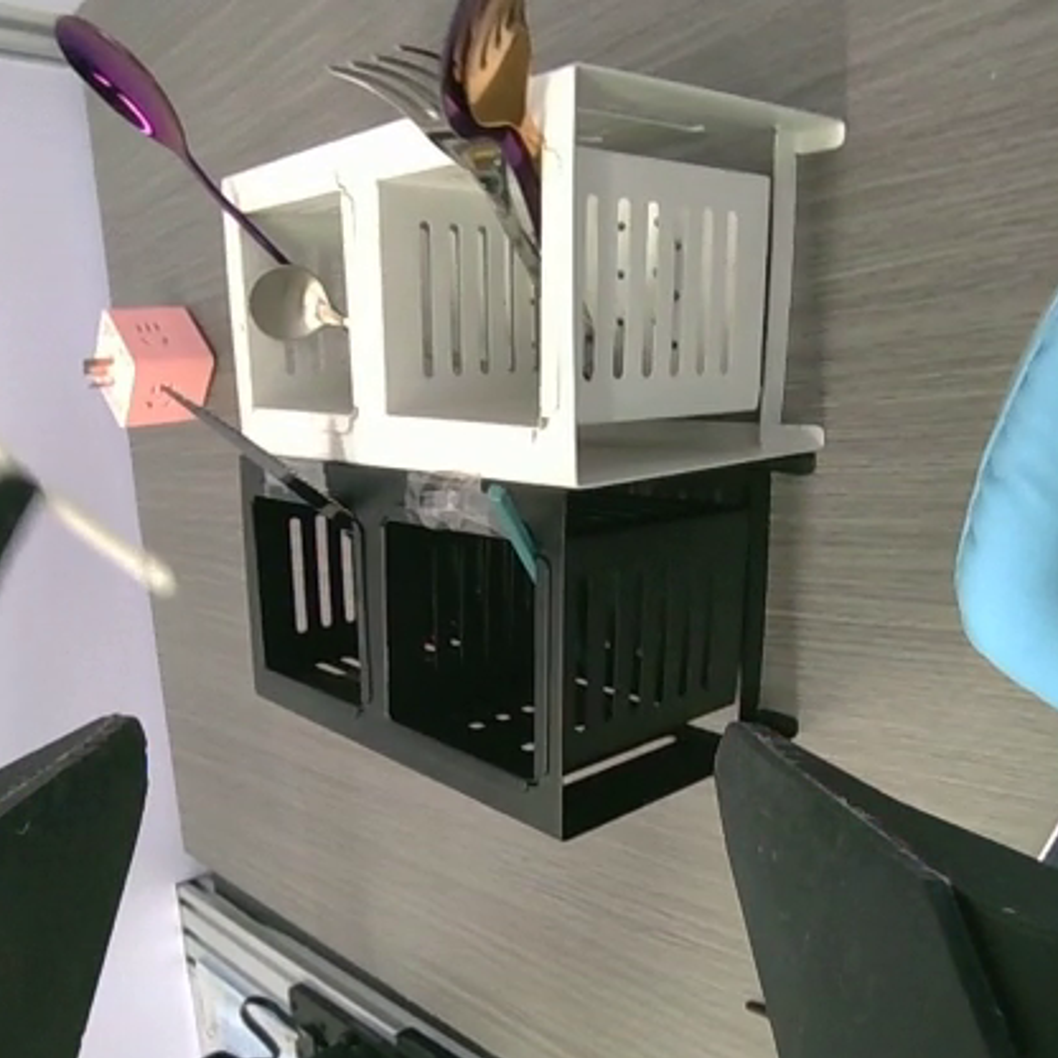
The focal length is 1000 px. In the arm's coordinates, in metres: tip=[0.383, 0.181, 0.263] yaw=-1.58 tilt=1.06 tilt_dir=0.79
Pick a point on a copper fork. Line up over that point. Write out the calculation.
Copper fork: pixel (479, 57)
Spot straight below the gripper: (955, 592)
Offset right in the image ≈ -0.071 m
Offset up in the image ≈ 0.120 m
Image right, in the arm's axes = (cos(yaw), sin(yaw)) = (cos(-1.58), sin(-1.58)) = (-0.009, -1.000)
Image up, in the arm's axes = (-sin(yaw), cos(yaw)) = (1.000, -0.009)
Move = offset right · image right + offset up · image up = -0.071 · (-0.009, -1.000) + 0.120 · (1.000, -0.009) = (0.121, 0.070) m
Target = tip + move = (0.383, 0.181) + (0.121, 0.070) = (0.504, 0.251) m
Length of the move = √(0.121² + 0.070²) = 0.140 m
Lined up to begin with (within 0.02 m)? 0.140 ≥ 0.02, so no
